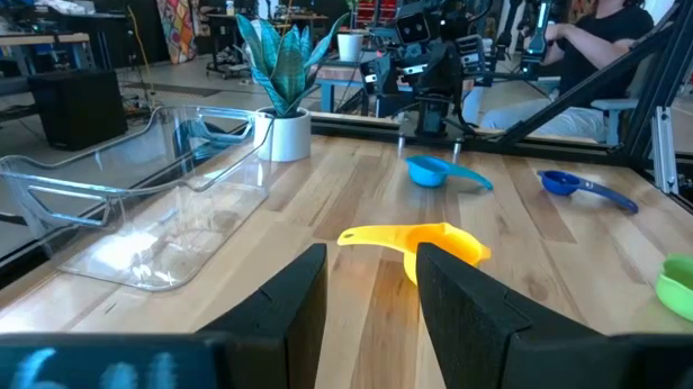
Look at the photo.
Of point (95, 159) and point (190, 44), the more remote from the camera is point (190, 44).
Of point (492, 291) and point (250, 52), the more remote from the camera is point (250, 52).
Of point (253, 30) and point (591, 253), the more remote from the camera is point (253, 30).
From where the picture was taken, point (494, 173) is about 61.4 cm away.
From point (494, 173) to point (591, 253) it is 23.1 cm.
